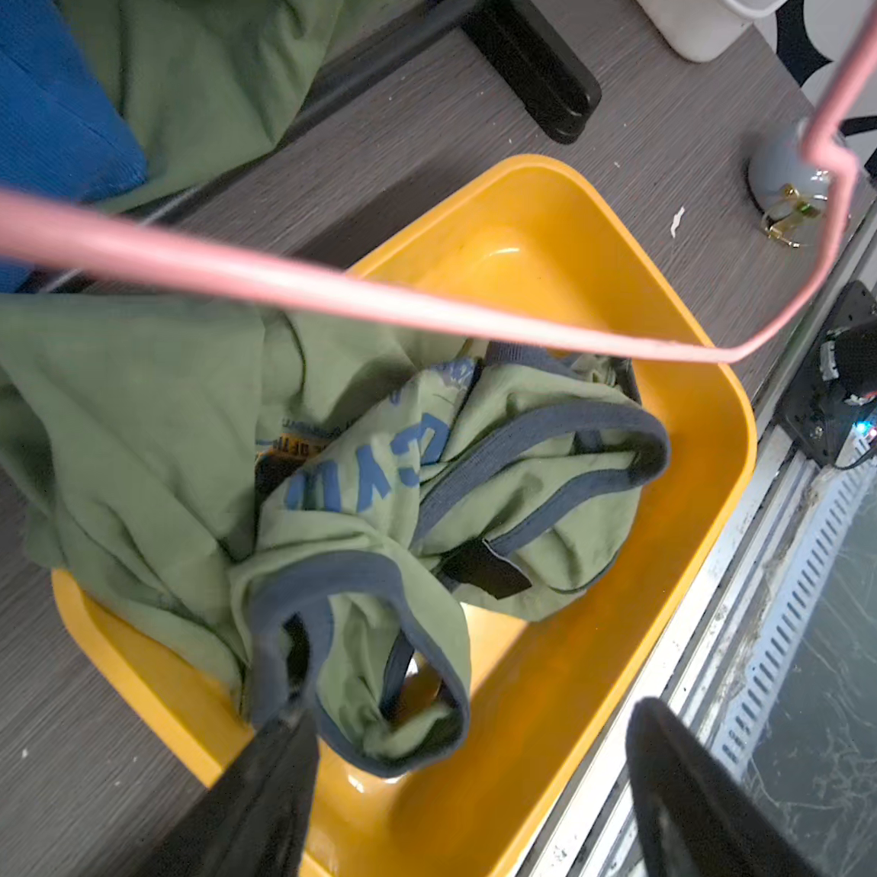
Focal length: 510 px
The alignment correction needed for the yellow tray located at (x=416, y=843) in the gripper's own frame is 2.4 centimeters to the left and 20.0 centimeters down.
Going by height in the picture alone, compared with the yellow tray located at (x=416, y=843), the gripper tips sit higher.
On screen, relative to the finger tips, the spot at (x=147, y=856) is lower.
